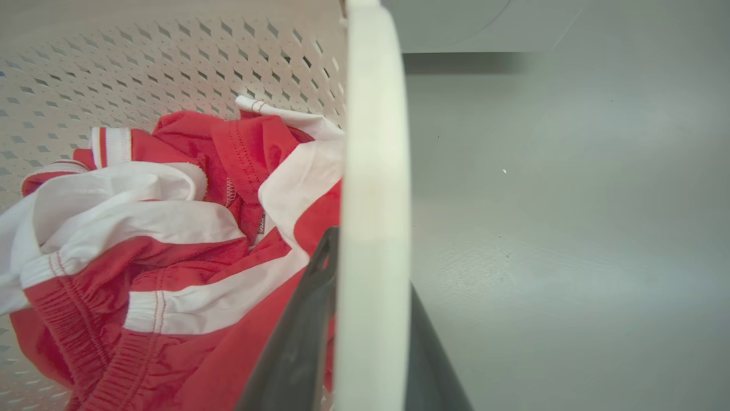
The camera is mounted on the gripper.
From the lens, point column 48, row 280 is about 12 centimeters away.
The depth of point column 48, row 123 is 18 centimeters.
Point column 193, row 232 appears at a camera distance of 16 centimeters.
